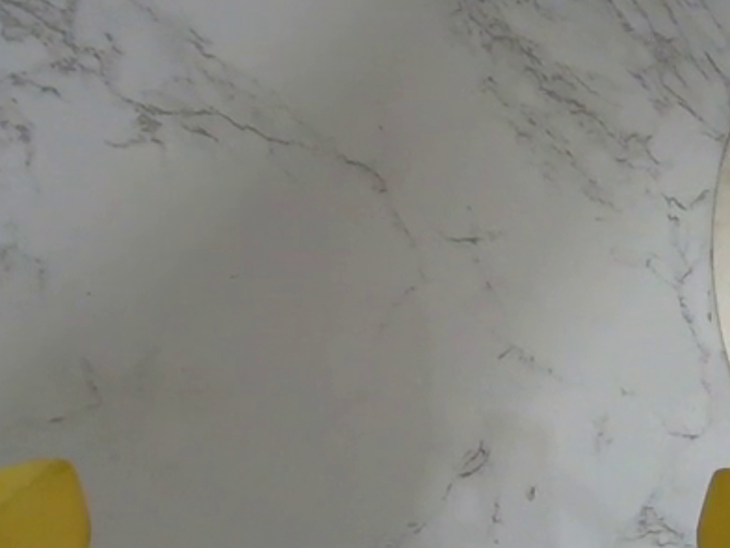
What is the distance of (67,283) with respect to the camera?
0.577 ft

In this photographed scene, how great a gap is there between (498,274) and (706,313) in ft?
0.363

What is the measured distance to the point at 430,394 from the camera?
0.224 metres

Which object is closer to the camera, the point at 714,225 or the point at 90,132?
the point at 90,132

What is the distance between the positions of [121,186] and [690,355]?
22.4 centimetres

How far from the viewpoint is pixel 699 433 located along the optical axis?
0.287 metres

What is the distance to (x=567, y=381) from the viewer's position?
253 mm

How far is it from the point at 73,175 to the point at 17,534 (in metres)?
0.114

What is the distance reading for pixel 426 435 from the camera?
222mm

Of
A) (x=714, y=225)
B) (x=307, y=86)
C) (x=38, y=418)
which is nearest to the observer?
(x=38, y=418)

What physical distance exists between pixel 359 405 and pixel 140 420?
0.062 meters

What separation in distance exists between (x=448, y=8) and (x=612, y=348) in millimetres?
134

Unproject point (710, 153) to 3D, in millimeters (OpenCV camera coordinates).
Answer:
(146, -51, 303)

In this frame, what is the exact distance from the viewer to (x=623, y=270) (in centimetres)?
27.1

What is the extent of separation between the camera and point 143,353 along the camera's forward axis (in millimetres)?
183

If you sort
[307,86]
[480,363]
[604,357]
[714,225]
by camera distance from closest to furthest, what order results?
[307,86], [480,363], [604,357], [714,225]

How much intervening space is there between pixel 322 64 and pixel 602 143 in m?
0.117

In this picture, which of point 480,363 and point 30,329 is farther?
point 480,363

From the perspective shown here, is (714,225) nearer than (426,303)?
No

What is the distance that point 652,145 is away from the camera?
28.5cm

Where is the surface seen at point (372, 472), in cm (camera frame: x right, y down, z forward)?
(0.2, 5.8, 21.2)

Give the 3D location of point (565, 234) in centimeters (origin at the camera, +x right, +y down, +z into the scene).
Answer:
(7.2, -1.4, 25.7)

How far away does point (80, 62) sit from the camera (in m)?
0.181
